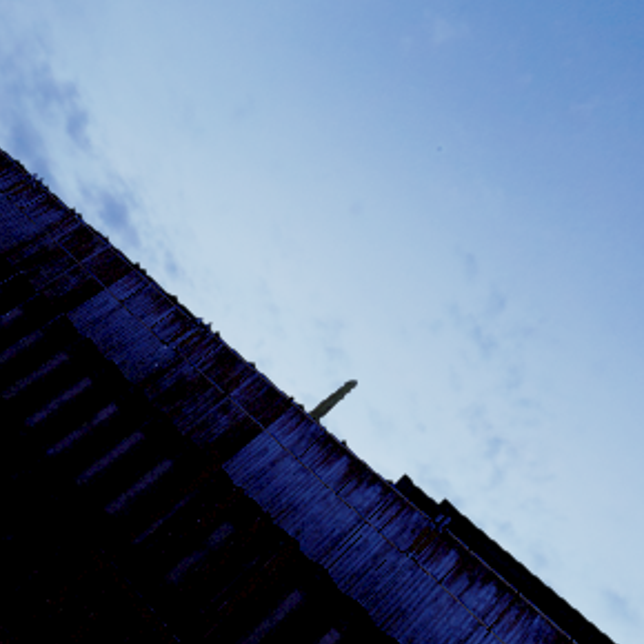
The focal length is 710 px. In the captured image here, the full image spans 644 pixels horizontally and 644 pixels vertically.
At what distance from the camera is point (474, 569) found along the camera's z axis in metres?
9.79

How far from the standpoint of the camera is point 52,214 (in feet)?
43.9

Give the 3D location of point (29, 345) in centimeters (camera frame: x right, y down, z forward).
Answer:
(-368, 30, 852)

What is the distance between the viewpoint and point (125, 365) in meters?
11.4

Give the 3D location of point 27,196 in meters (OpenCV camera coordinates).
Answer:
(-5.89, -2.46, 13.62)

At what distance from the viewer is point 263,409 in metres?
11.0

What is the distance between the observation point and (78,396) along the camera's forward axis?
8.15 meters

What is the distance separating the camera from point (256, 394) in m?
11.2

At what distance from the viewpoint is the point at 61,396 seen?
319 inches

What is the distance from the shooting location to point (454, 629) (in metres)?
9.26

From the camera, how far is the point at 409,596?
31.1ft
